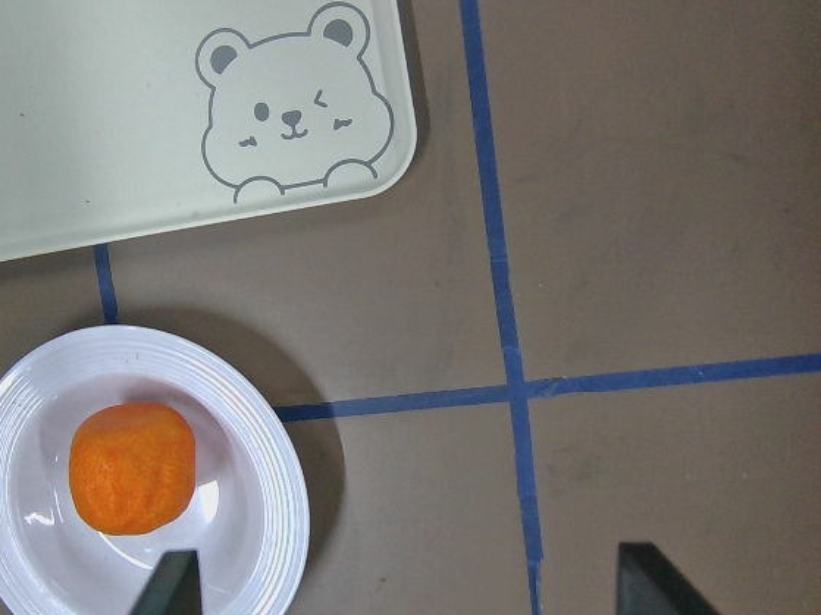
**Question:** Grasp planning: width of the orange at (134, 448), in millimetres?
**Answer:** 68 millimetres

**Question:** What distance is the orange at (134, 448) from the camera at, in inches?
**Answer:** 14.9 inches

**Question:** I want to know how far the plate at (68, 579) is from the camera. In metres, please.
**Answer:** 0.443 metres

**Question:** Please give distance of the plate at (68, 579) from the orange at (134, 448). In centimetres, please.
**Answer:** 13.4 centimetres

